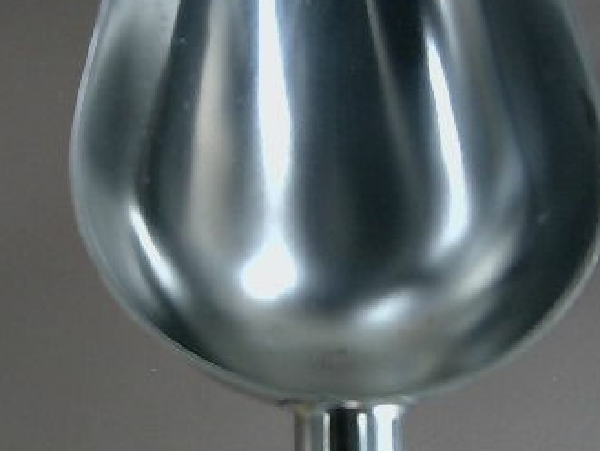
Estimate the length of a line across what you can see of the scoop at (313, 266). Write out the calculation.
True span ≈ 9.4 cm
Opposite edges: (99, 266), (591, 266)
Span in the image = 591 − 99 = 492 px
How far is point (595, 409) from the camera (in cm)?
40.1
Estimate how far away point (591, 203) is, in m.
0.187
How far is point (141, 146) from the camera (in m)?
0.148
